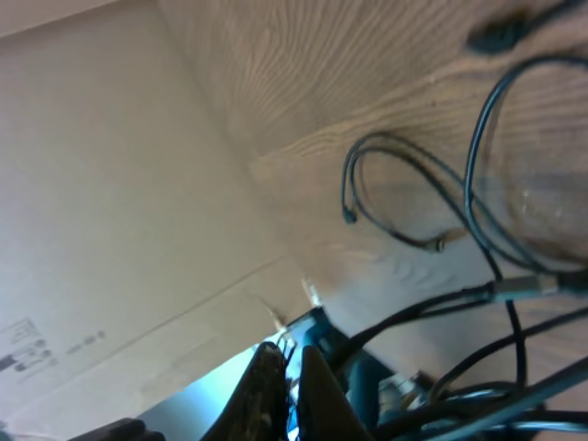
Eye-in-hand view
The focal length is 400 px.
Seen from the camera, the point at 353,286 lies further off than the point at 355,185 by about 8.0 inches.
Seen from the camera, the point at 216,336 lies further off than the point at 327,118 by about 20.0 inches.
Seen from the camera, the point at 150,41 lies further off than the point at 440,371 by about 13.5 inches.
Going straight from the point at 327,118 to the point at 23,136 covers 26.7 inches.
The camera's distance to the point at 23,136 comes out to 30.4 inches.
